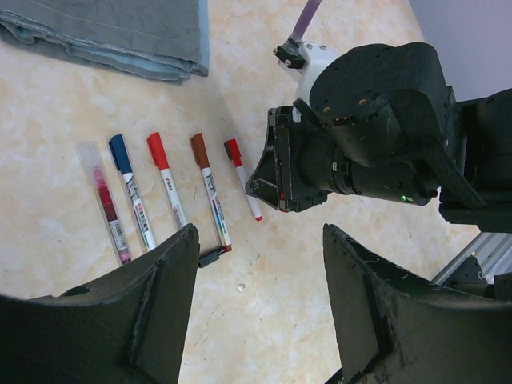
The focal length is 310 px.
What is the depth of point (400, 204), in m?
0.521
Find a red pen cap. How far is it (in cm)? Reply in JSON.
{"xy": [155, 146], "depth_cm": 33.7}
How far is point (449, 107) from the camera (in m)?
0.184
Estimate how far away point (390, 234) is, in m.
0.496
